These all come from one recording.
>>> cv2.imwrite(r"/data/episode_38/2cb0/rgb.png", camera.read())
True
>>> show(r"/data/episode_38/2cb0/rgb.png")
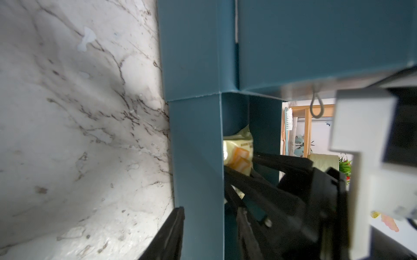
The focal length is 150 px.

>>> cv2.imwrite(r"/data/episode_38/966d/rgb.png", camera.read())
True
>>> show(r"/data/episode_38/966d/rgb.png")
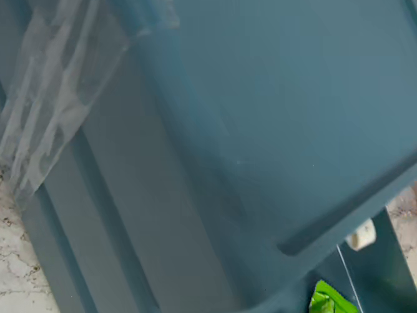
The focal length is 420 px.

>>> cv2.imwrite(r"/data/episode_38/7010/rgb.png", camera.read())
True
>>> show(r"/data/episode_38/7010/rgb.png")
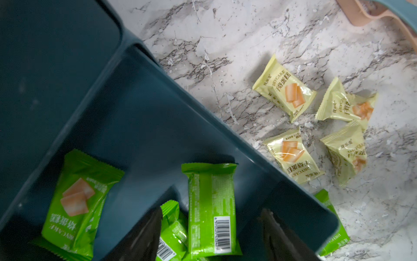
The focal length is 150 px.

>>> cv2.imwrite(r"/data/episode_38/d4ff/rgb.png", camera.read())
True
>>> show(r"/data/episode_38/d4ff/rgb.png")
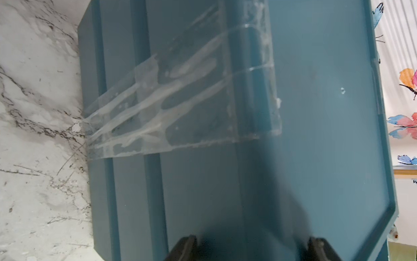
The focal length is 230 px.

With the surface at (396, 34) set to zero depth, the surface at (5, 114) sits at -0.174m.
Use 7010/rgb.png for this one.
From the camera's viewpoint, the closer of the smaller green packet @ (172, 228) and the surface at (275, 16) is the smaller green packet @ (172, 228).
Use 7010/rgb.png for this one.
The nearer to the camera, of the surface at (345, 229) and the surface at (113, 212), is the surface at (113, 212).
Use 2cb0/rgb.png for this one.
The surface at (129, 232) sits 0.117m from the camera.
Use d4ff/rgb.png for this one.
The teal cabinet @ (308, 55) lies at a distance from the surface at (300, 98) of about 0.025m.
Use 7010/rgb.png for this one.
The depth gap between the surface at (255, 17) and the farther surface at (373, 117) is 0.032m.
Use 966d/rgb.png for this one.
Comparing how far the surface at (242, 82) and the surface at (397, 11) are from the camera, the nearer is the surface at (242, 82).
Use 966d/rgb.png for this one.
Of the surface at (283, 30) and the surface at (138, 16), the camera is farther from the surface at (283, 30).
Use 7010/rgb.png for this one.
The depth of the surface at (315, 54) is 0.192m.
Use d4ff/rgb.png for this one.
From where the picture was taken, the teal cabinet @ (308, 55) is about 0.106m away.
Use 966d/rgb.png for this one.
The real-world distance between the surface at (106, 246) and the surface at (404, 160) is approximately 0.134m.
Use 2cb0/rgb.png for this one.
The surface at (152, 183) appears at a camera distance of 0.132m.
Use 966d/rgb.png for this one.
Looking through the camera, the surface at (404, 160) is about 0.175m away.
